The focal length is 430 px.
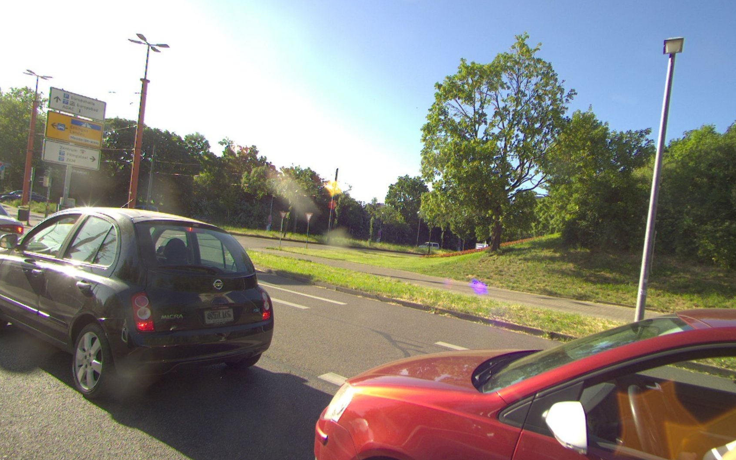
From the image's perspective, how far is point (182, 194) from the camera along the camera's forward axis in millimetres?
71627

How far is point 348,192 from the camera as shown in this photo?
64419 mm

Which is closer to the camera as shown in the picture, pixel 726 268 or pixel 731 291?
pixel 731 291

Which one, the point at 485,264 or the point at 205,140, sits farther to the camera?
the point at 205,140

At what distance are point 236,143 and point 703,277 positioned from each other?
73910mm

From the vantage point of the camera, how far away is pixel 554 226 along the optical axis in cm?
4915

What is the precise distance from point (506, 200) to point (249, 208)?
62.0m

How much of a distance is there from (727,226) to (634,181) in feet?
19.4

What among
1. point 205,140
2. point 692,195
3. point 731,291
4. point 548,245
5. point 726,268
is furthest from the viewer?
point 205,140

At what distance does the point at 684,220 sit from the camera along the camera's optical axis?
17.7 m

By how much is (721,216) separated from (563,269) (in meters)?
6.43

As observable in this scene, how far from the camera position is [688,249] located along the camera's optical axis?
17.3 metres

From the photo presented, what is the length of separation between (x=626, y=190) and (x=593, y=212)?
70.3 inches

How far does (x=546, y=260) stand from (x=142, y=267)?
782 inches

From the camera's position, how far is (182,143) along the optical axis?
7378cm

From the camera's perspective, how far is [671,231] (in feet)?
58.5

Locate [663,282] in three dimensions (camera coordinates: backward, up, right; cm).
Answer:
(-1598, -194, 1145)

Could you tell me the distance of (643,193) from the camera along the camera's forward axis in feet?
63.9

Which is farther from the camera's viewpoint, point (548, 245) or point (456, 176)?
point (548, 245)

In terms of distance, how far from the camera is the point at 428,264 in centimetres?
2657

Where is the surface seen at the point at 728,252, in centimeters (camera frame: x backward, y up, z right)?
(-1591, -84, 1397)

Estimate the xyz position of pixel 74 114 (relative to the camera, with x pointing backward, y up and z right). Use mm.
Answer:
(-20884, 5158, -13695)

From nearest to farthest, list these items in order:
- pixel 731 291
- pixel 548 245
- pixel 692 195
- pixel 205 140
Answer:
pixel 731 291 < pixel 692 195 < pixel 548 245 < pixel 205 140
